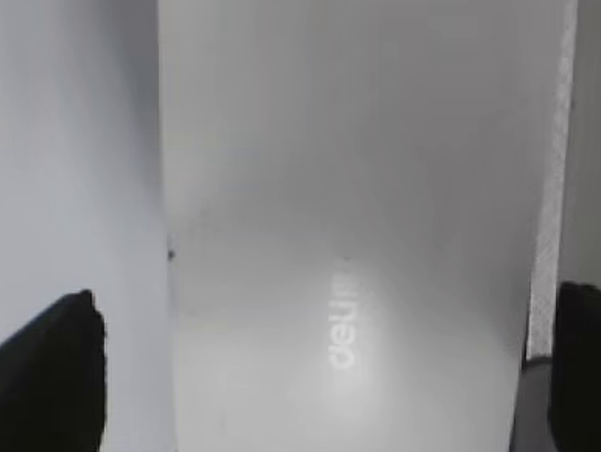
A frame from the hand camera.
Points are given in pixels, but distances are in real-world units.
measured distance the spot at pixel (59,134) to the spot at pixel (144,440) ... 81 mm
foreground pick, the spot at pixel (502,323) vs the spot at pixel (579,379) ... The spot at pixel (579,379)
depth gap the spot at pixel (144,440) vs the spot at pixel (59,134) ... 32 mm
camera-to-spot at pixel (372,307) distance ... 137 mm
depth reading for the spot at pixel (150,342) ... 186 mm
